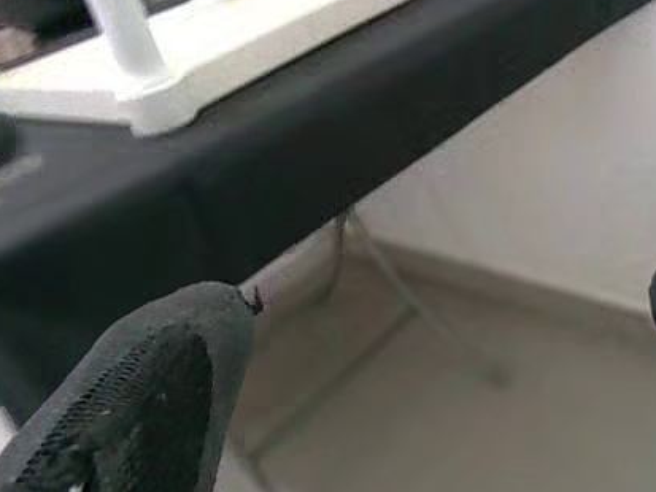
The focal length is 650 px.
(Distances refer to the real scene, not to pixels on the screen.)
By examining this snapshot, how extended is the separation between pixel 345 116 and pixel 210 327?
46.6 centimetres

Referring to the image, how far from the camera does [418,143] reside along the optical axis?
60.1 cm

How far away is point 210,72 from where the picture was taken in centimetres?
57.6

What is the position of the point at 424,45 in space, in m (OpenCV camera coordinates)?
(0.093, -0.192, 0.606)

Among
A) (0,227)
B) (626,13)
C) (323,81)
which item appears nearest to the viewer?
(0,227)

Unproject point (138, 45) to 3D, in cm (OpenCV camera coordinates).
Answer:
(-14.4, -15.5, 50.8)

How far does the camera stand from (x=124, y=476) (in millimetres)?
68

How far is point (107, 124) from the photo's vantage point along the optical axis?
58.3 cm

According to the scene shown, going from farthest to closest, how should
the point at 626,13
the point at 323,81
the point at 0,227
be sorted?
the point at 626,13 → the point at 323,81 → the point at 0,227

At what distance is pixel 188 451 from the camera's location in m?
0.079

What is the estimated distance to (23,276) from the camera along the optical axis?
0.406 metres

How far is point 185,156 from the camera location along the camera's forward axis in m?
0.476

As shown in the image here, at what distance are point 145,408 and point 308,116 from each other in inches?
18.35

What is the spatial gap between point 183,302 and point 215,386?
0.012m

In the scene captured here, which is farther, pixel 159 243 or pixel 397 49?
pixel 397 49

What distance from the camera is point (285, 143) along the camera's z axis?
505 mm

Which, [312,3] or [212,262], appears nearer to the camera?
[212,262]

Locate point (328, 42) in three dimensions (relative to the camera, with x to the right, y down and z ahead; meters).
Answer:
(0.001, -0.216, 0.680)

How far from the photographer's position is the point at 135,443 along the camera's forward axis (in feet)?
0.228

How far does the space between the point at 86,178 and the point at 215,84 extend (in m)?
0.158

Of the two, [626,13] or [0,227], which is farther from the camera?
[626,13]

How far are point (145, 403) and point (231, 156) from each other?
0.424 meters

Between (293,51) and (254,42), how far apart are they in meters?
0.046
